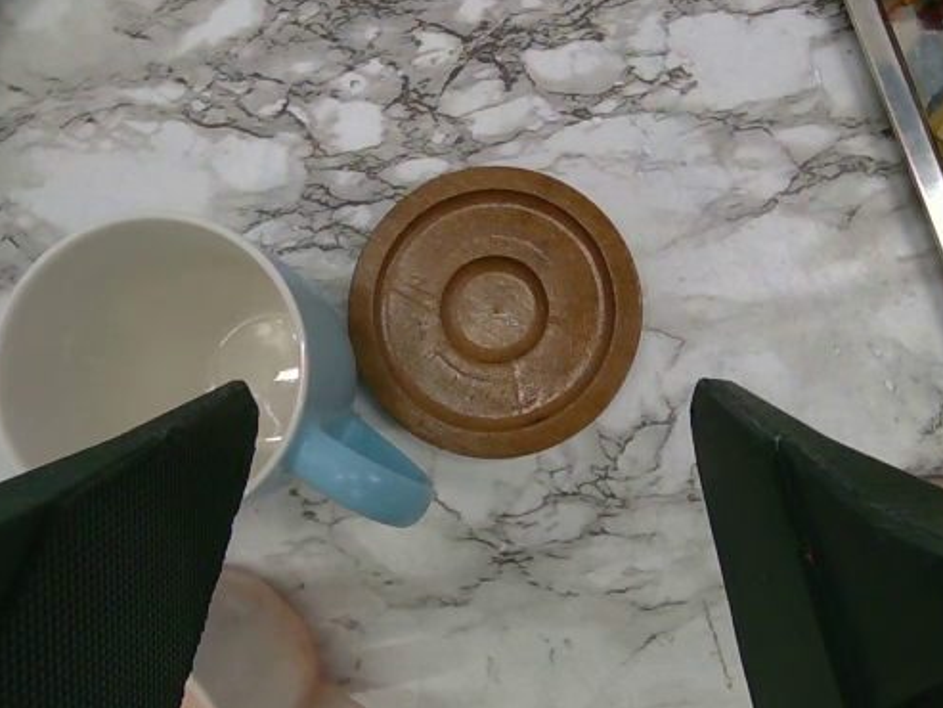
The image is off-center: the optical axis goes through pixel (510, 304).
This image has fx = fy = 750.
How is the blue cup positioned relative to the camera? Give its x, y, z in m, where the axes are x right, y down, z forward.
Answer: (-0.115, 0.002, 0.236)
